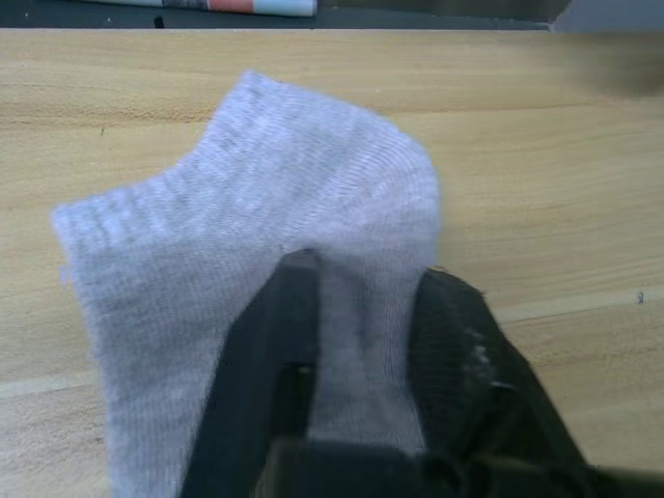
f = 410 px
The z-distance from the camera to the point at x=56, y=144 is 13 centimetres.
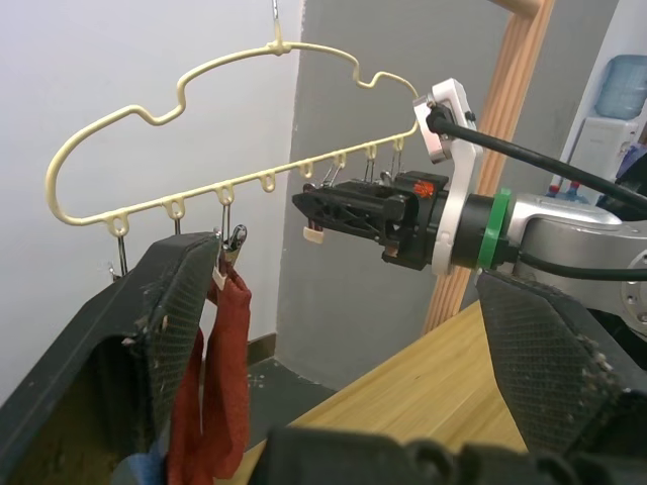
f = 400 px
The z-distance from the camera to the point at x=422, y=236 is 25 centimetres.
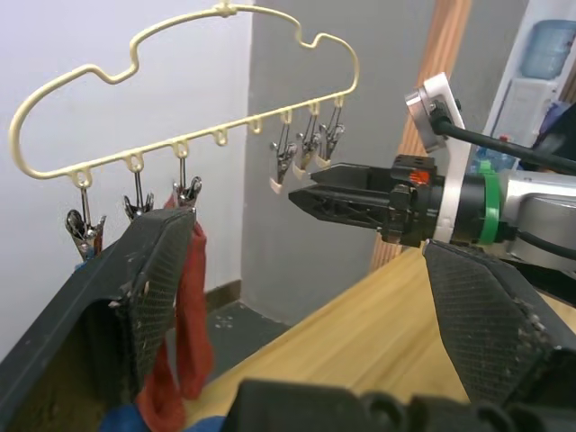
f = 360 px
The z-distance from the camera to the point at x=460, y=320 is 8 centimetres.
